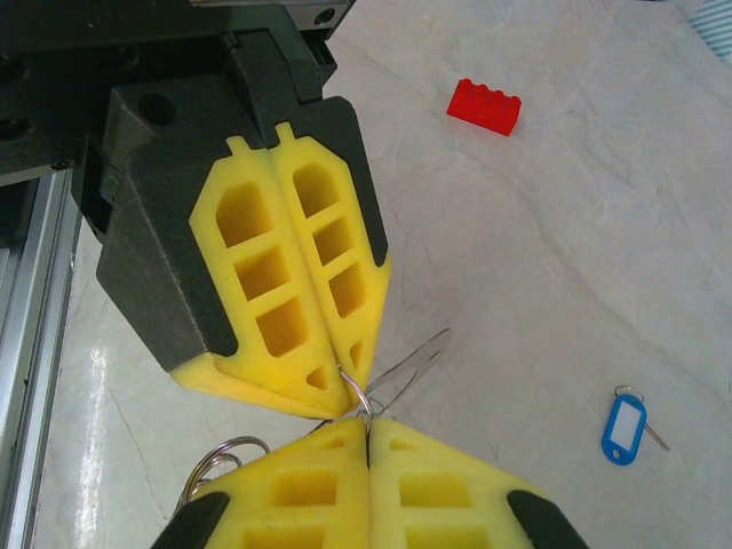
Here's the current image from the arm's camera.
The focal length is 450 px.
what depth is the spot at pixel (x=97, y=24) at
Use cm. 7.1 centimeters
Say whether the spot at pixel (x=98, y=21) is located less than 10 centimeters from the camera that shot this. yes
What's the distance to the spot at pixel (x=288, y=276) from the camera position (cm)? 9.0 centimeters
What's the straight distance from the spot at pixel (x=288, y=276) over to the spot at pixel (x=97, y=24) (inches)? 2.0 inches
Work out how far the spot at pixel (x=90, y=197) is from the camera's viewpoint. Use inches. 4.3 inches
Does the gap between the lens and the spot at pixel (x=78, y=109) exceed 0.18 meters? no
